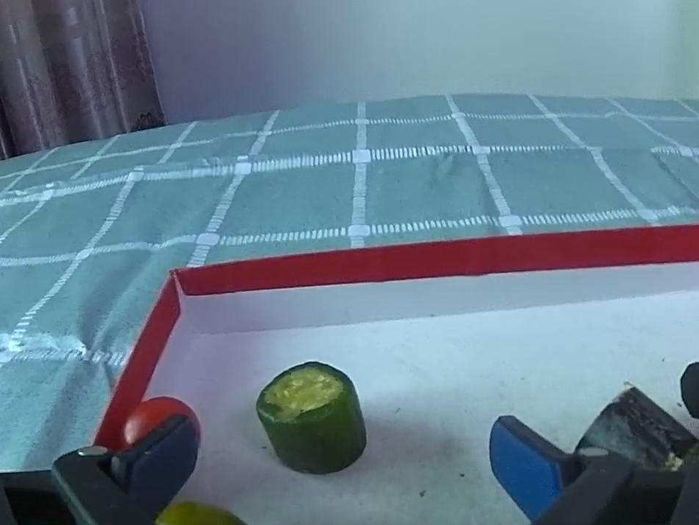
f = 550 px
Prompt: Need depth of the green cucumber stub at column 311, row 416 from the camera.
[a] 67 centimetres [b] 33 centimetres [c] 16 centimetres [d] 136 centimetres
Response: c

Prompt: To grasp the green cucumber stub at column 311, row 416, what opening width is needed? A rough figure will do.
Response: 3 centimetres.

Prompt: What's the length of the vector from the red-rimmed white tray at column 451, row 337 to the green cucumber stub at column 311, row 416?
[a] 9 centimetres [b] 4 centimetres [c] 18 centimetres [d] 2 centimetres
Response: a

